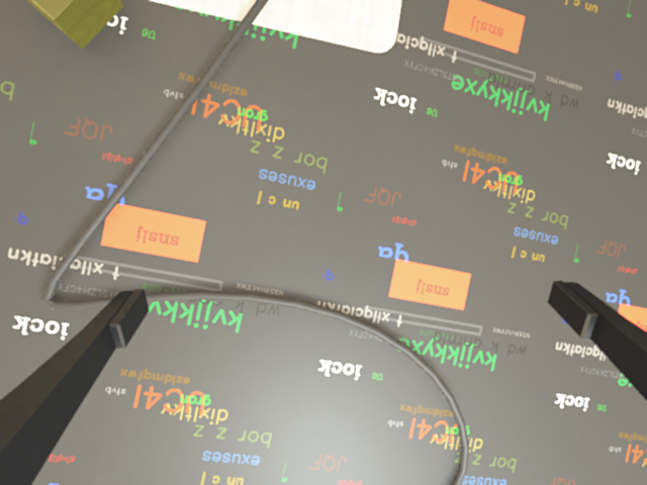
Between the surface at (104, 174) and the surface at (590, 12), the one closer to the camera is the surface at (104, 174).
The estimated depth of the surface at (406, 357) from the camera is 24.4 cm.
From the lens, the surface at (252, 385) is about 22.8 cm away.
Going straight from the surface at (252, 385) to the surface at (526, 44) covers 26.5 cm.
